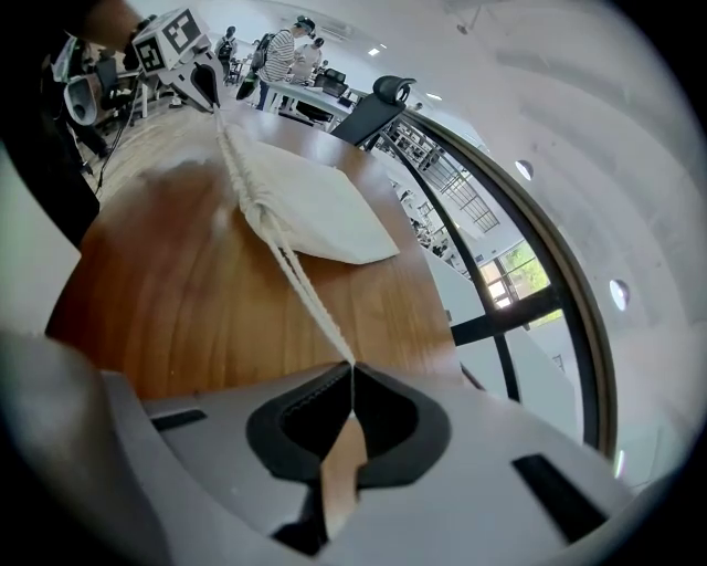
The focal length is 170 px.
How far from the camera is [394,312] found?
0.793ft

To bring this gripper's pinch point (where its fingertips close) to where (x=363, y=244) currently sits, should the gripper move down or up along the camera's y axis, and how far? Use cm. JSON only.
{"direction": "up", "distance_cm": 10.9}

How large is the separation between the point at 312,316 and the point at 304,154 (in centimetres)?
39.7

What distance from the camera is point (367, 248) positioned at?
0.269m

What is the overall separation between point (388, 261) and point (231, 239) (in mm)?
242

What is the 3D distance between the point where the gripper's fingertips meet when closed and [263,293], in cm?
11.1

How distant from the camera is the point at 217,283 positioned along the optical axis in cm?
13.9

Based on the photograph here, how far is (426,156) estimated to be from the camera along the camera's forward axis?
3.820 m

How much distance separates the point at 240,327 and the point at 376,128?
88.0 centimetres

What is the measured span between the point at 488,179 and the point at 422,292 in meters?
0.407

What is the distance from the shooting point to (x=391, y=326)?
226 mm

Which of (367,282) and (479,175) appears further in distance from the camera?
(479,175)

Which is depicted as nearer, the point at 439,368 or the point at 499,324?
the point at 439,368

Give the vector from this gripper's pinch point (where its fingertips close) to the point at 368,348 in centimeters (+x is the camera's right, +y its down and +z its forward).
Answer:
(2.4, 3.2, 8.5)

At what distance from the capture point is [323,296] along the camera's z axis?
197 mm

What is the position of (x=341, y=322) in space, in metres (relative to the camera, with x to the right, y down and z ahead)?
(-0.015, 0.052, 0.193)

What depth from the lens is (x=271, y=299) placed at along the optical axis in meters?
0.163

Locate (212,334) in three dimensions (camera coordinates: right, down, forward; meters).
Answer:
(-0.129, 0.050, 0.119)

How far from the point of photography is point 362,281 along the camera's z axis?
9.43 inches

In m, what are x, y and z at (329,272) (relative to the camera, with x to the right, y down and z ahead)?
(-0.033, -0.009, 0.219)

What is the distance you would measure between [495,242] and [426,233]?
316.5cm

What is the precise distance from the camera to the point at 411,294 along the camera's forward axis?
28.1 centimetres

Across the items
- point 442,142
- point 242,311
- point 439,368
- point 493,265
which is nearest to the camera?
point 242,311

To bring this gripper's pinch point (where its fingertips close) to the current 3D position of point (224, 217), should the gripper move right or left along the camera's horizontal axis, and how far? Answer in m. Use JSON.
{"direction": "left", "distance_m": 0.159}

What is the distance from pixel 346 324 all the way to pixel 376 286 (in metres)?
0.081

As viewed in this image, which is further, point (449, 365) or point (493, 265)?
point (493, 265)

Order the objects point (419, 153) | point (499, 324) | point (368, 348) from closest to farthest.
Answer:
point (368, 348), point (499, 324), point (419, 153)
